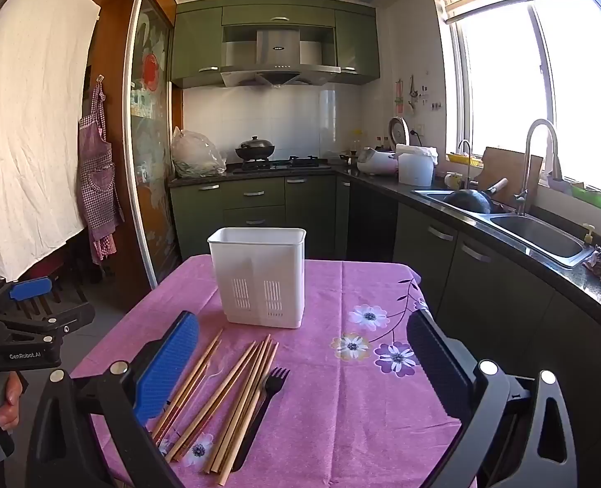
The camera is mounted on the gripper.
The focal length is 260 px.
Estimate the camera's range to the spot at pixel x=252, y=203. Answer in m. 1.86 m
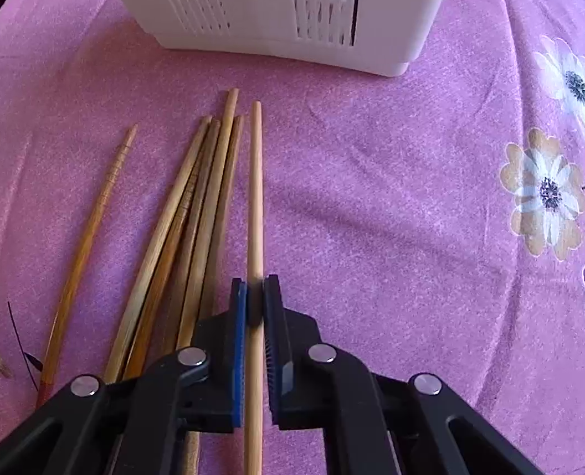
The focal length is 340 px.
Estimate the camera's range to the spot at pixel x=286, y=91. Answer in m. 0.15 m
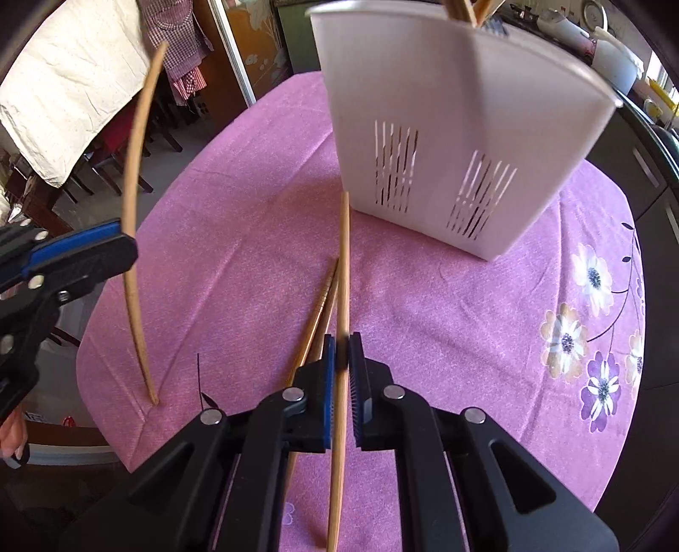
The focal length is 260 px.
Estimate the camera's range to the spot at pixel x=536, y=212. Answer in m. 0.11 m
